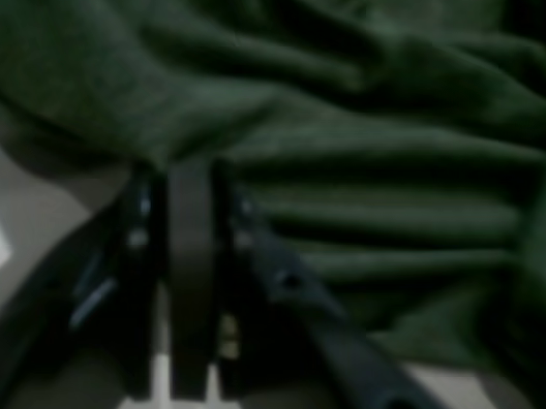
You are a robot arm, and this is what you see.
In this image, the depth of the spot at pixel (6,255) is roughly 4.7 in.
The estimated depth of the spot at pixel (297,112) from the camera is 5.8 in.
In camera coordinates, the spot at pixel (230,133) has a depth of 5.4 in.
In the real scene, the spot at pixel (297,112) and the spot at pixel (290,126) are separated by 0.2 in, point to point.
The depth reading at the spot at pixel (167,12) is 5.4 in.
